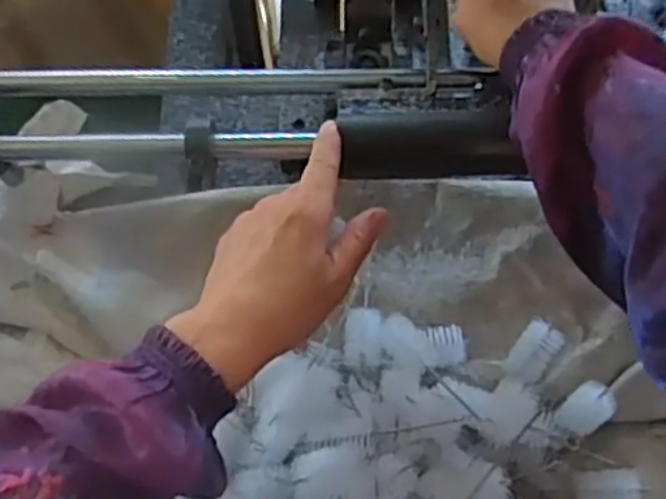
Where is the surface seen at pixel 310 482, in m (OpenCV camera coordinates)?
(-0.012, 0.129, 0.462)

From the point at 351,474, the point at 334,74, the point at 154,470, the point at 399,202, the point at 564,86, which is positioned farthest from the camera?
the point at 399,202

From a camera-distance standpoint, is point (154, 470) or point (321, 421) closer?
point (154, 470)

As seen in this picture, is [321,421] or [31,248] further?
[31,248]

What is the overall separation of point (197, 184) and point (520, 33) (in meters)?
0.256

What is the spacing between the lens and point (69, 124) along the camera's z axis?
1.813 ft

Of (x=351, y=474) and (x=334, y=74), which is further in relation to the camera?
(x=334, y=74)

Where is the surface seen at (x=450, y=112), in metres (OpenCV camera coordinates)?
(0.070, -0.082, 0.486)

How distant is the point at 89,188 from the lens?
601 mm

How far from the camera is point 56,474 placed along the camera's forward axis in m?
0.353

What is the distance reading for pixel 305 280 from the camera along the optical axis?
41.1 cm

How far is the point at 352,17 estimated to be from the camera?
570 millimetres

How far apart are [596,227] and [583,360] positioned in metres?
0.158

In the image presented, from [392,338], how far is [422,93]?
159 millimetres

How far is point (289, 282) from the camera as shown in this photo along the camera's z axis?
40.6cm

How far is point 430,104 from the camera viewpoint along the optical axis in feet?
1.612

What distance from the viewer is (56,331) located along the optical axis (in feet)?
1.867

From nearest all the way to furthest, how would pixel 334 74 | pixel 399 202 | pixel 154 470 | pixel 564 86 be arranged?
pixel 154 470 → pixel 564 86 → pixel 334 74 → pixel 399 202

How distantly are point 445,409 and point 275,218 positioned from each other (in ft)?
0.551

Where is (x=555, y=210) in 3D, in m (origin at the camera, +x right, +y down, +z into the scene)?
(0.117, -0.021, 0.428)

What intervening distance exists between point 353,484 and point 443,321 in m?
0.144

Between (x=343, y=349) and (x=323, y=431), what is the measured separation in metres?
0.071

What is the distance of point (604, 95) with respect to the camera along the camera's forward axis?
1.308 ft
